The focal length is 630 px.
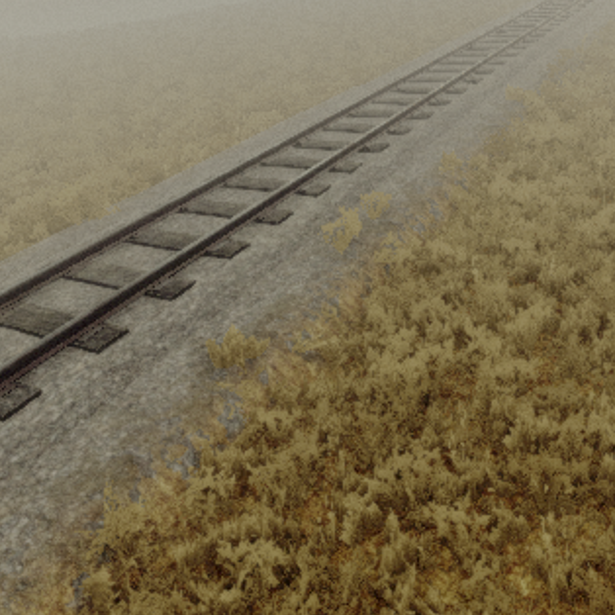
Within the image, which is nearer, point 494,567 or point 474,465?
point 494,567

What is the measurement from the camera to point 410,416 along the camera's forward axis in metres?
6.07

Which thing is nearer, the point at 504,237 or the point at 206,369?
the point at 206,369

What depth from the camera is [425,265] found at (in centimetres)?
869

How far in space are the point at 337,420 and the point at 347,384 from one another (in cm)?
90

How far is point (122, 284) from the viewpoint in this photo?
28.2 ft

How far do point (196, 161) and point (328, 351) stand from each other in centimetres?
758

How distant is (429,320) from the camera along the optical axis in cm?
749

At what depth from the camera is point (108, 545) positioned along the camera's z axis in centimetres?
566

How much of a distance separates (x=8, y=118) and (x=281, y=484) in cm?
1734

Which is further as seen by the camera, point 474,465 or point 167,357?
point 167,357

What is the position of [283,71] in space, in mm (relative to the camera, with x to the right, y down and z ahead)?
(-777, -7929, 20559)

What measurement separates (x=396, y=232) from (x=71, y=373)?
15.0ft

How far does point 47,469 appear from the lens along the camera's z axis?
6230 mm

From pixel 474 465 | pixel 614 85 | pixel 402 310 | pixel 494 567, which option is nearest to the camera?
pixel 494 567

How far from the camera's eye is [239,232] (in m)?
9.53

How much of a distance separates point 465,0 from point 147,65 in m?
16.4

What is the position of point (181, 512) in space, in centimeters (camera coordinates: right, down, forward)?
(-102, 172, 599)

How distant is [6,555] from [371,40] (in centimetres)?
2240

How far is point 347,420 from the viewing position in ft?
20.7

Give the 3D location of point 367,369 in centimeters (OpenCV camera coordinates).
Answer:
(71, 66, 720)

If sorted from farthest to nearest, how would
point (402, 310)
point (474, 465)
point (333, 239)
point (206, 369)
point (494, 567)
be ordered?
point (333, 239) → point (402, 310) → point (206, 369) → point (474, 465) → point (494, 567)

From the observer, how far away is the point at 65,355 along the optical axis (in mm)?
7497
